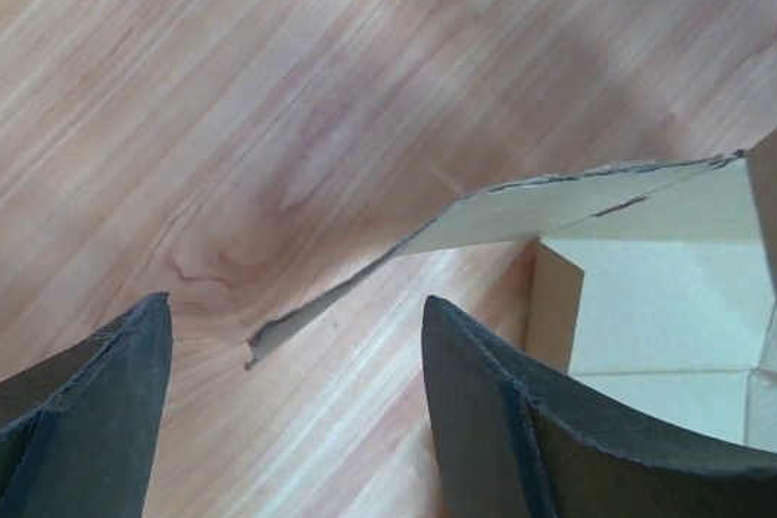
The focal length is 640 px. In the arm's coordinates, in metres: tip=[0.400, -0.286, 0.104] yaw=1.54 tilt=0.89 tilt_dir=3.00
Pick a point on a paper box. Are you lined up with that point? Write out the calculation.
Paper box: at (724, 277)
Spot straight below the gripper: (261, 280)
Error right in the picture ≈ 0.199 m
Error up in the picture ≈ 0.001 m
Picture right, in the arm's axes = (cos(yaw), sin(yaw)) = (cos(1.54), sin(1.54)) = (0.031, 1.000)
Picture up, in the arm's axes = (-sin(yaw), cos(yaw)) = (-1.000, 0.031)
Move = error right × picture right + error up × picture up = 0.199 × (0.031, 1.000) + 0.001 × (-1.000, 0.031) = (0.005, 0.199) m
Target = tip + move = (0.400, -0.286) + (0.005, 0.199) = (0.405, -0.087) m
Distance to move = √(0.005² + 0.199²) = 0.199 m
Lined up (within 0.02 m)? 0.199 ≥ 0.02, so no
